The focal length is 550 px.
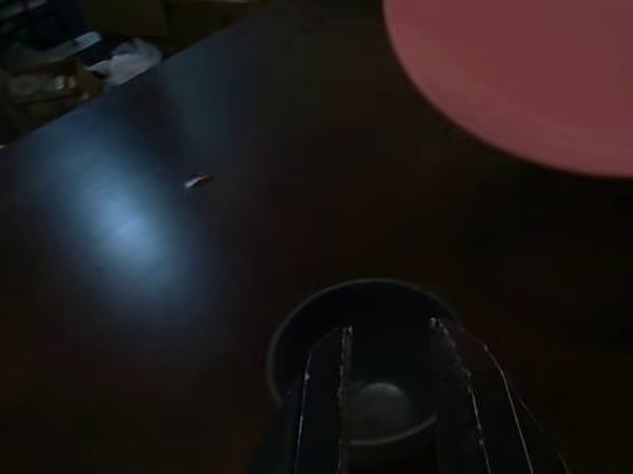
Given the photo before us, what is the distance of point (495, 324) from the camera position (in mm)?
320

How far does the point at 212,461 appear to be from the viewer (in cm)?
28.9

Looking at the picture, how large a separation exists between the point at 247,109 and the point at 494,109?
15.17 inches

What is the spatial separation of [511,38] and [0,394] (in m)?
0.368

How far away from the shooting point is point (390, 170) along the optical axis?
46.0 cm

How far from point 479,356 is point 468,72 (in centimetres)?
20.4

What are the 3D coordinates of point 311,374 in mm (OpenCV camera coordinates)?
(-1, 22, 88)

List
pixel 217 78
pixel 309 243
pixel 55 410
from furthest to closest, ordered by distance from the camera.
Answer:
pixel 217 78
pixel 309 243
pixel 55 410

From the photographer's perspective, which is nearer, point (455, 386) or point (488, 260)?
point (455, 386)

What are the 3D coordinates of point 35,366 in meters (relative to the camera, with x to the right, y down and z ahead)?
(-0.186, 0.086, 0.364)

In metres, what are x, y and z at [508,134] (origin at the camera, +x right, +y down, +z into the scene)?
(0.081, -0.043, 0.228)

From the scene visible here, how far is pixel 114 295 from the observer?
1.322ft

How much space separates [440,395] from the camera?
0.089 metres

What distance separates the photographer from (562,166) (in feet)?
0.692

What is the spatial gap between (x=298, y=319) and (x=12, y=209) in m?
0.372

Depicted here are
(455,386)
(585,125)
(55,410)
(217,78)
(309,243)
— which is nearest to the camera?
(455,386)

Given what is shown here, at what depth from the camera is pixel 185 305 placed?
0.382 m

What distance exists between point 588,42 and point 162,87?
51.2cm

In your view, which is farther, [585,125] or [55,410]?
[55,410]

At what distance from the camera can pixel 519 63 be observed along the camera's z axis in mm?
263

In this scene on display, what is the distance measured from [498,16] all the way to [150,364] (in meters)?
0.283

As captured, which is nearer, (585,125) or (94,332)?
(585,125)

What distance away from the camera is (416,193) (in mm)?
431
